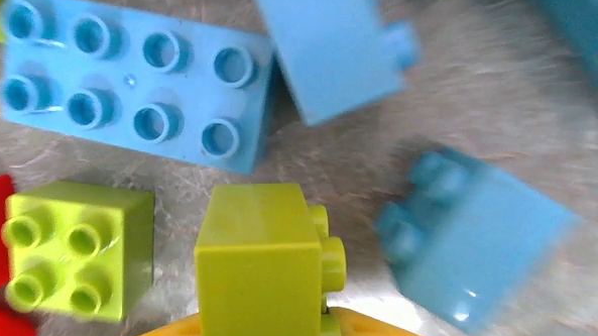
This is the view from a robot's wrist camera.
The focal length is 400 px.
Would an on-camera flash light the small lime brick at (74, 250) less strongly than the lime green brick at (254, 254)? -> yes
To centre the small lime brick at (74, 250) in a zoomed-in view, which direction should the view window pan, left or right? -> left
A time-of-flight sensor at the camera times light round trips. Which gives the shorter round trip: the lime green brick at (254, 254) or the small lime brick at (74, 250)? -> the lime green brick
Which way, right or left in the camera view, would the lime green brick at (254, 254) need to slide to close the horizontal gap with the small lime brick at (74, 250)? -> left
